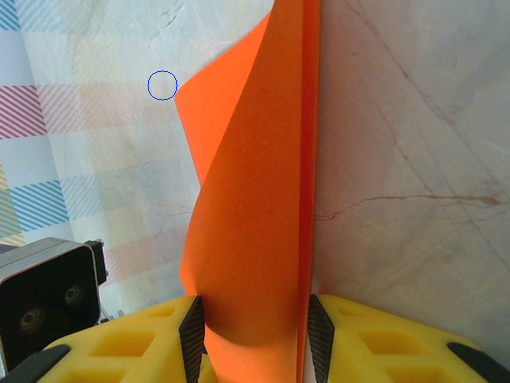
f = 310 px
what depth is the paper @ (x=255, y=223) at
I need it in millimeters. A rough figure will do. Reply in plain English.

The camera is separated from the paper @ (x=255, y=223) by 81 mm.

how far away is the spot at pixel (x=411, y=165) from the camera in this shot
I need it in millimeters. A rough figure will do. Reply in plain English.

From the viewpoint of this photo, the spot at pixel (x=411, y=165) is 65 mm away.

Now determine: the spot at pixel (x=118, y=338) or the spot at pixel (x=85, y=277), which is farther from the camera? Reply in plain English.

Comparing the spot at pixel (x=85, y=277) and the spot at pixel (x=118, y=338), the more distant object is the spot at pixel (x=85, y=277).

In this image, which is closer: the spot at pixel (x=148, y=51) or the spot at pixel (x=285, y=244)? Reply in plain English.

Of the spot at pixel (x=148, y=51) and the spot at pixel (x=285, y=244), nearest the camera position is the spot at pixel (x=285, y=244).

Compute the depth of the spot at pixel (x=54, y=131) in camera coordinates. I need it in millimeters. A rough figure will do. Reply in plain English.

Seen from the camera, the spot at pixel (x=54, y=131) lies at a depth of 455 mm.

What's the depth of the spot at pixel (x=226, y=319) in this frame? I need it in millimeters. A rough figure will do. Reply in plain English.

The spot at pixel (x=226, y=319) has a depth from the camera of 92 mm.

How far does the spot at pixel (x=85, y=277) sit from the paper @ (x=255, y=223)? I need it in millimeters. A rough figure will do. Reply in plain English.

distance from the paper @ (x=255, y=223) to the spot at pixel (x=85, y=277) is roughly 101 mm

